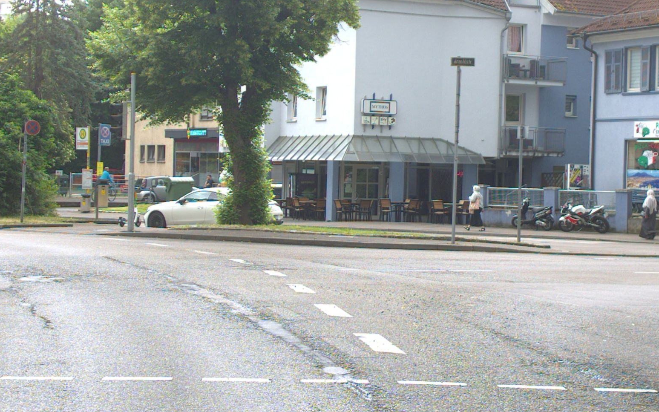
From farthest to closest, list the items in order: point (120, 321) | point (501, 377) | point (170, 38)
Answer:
point (170, 38) → point (120, 321) → point (501, 377)

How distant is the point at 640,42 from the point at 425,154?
9.51 meters

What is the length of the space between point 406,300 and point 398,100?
128ft

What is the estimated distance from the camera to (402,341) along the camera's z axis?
524 inches

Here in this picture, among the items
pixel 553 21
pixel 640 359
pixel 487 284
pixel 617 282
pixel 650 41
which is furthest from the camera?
pixel 553 21

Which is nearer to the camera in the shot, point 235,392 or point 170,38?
point 235,392

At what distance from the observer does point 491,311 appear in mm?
17009

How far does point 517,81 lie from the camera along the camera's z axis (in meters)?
58.2

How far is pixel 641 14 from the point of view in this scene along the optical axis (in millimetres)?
53466

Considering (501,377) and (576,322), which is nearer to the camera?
(501,377)

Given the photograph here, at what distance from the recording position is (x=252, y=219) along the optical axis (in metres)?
38.8

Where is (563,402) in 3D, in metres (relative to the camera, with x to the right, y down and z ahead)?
(1.59, 1.33, 9.94)

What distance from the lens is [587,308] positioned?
17.9m

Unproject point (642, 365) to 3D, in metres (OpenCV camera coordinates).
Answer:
(2.63, 1.33, 12.29)

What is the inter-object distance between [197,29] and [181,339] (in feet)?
85.2

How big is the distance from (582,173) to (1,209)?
21.4 meters

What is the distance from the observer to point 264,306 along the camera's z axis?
16.4 m

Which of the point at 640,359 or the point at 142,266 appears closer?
the point at 640,359

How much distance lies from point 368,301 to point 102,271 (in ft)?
18.5

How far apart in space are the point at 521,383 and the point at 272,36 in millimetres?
27231

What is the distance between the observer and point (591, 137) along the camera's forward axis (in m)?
61.3

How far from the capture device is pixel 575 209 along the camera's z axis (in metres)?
48.6

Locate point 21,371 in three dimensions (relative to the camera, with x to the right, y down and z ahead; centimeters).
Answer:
(-229, 122, 1086)
